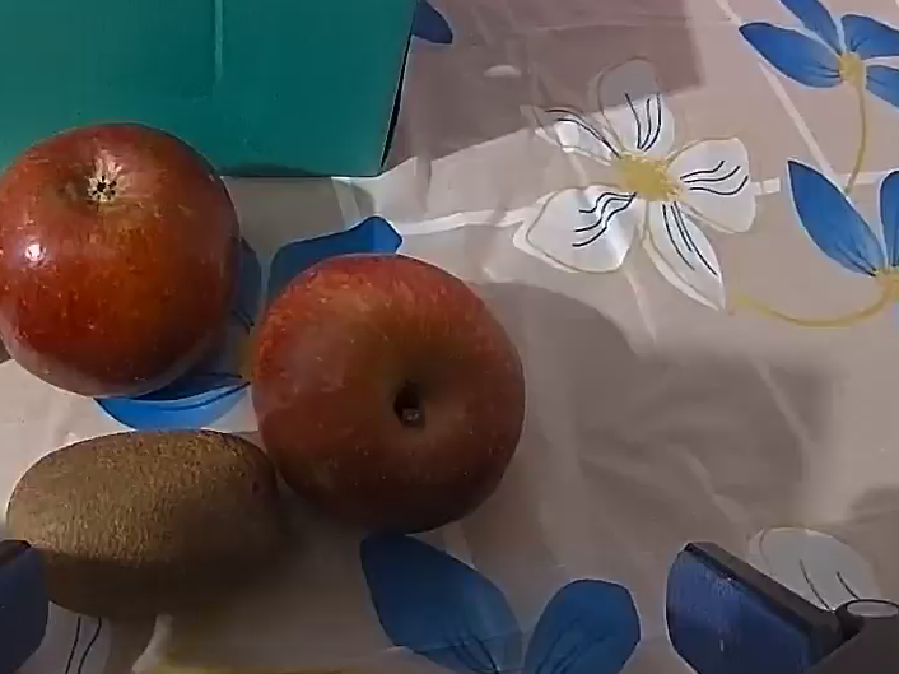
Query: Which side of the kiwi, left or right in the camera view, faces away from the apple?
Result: left
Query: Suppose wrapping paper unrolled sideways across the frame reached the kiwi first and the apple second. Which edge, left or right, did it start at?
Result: left
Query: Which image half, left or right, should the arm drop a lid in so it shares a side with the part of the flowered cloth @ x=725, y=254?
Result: right
